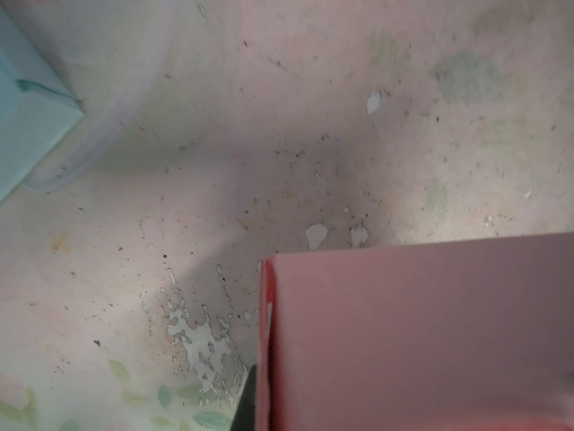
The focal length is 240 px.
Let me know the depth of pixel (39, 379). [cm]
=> The camera is 22.8 centimeters from pixel (39, 379).
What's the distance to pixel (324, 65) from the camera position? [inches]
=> Roughly 7.3 inches.
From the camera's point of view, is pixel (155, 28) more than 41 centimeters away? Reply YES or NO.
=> NO
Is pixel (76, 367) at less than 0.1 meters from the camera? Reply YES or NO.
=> NO
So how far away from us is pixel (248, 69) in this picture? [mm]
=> Close to 184 millimeters.
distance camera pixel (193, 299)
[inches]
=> Around 8.5 inches.
